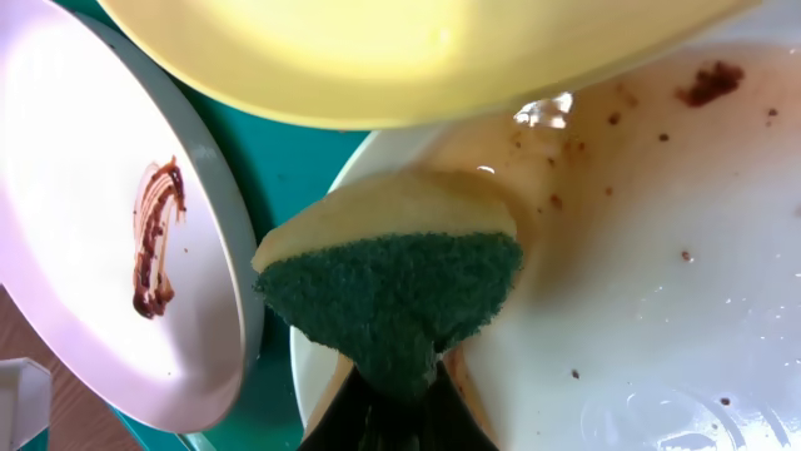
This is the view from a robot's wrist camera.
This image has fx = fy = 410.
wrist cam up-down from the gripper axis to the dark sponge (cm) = 3.0 up
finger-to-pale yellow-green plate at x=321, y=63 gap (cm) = 7.9
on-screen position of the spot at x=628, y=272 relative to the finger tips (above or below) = above
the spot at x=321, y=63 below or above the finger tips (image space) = above
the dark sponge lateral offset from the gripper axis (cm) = 0.1 to the left
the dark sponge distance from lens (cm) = 7.0
